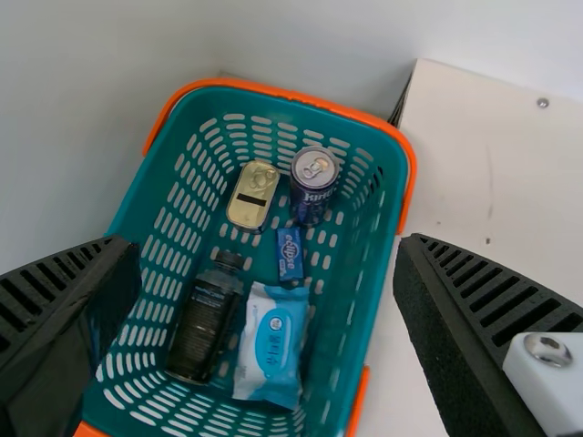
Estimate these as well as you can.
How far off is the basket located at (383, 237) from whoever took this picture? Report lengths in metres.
0.340 metres
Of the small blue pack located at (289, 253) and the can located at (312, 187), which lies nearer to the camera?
the can
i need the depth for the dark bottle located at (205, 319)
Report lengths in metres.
0.434 metres
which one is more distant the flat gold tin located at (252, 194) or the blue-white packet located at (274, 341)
the flat gold tin
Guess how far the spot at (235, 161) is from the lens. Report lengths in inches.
20.7 inches
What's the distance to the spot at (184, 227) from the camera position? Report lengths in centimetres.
45.4 centimetres
